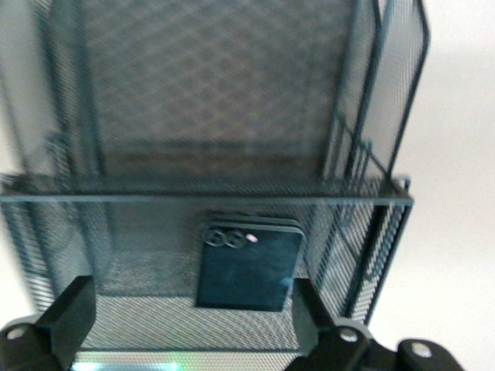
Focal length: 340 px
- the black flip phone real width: 0.070 metres
